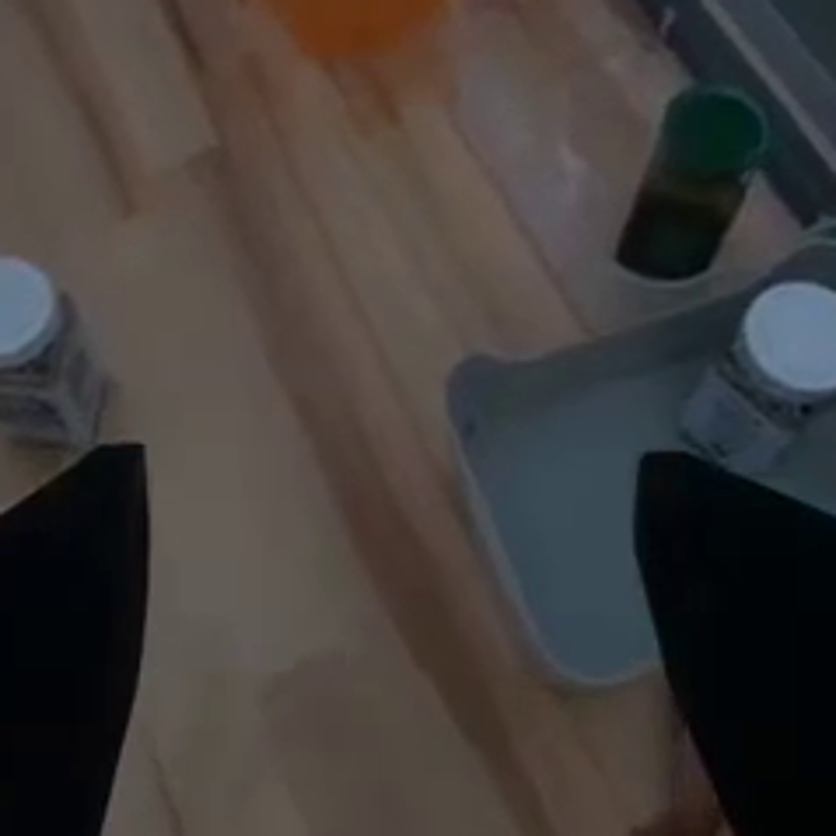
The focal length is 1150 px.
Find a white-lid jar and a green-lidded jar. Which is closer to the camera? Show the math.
White-lid jar: at (795, 362), depth ≈ 42.5 cm
Green-lidded jar: at (708, 148), depth ≈ 47.3 cm
Comparison: 42.5 < 47.3
Answer: white-lid jar
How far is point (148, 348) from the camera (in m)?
0.565
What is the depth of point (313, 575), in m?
0.509
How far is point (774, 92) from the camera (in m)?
0.569
